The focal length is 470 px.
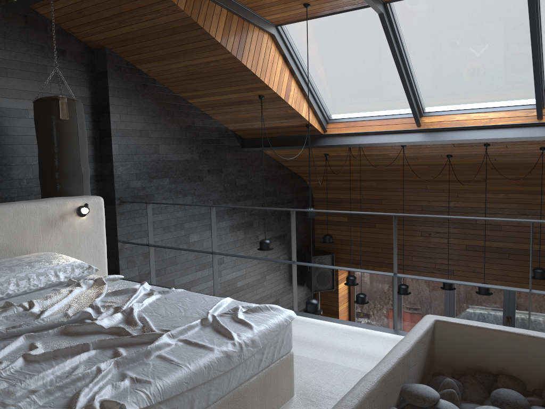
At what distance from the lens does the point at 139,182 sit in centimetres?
564

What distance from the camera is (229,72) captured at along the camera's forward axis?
17.3ft

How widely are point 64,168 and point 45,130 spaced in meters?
0.35

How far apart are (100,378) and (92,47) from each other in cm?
459

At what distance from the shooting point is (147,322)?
2.13m

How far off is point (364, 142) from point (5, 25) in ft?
13.8

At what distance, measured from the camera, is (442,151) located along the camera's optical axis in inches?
251

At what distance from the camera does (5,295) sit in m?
2.60

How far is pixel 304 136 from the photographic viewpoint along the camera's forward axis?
673cm

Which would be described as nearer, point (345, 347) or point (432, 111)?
point (345, 347)

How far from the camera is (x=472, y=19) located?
4653 mm

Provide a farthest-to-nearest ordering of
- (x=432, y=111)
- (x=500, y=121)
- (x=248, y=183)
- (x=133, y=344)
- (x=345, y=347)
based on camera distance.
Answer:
(x=248, y=183) > (x=432, y=111) > (x=500, y=121) > (x=345, y=347) > (x=133, y=344)

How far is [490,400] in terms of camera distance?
74.5 inches

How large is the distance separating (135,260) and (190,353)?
4.05 m

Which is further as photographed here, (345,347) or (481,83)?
(481,83)

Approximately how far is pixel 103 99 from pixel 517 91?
4.59 metres

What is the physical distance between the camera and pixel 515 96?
5229mm

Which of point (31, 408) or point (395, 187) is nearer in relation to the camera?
point (31, 408)

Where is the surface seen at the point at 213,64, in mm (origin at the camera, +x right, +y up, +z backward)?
(-649, 1517, -5161)

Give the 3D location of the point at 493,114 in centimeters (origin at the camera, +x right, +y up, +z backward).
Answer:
(253, 101, -539)

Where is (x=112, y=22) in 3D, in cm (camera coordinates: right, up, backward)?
(-159, 180, -468)

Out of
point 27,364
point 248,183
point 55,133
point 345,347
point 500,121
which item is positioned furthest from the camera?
point 248,183

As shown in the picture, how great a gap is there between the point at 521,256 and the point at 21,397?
7.42m
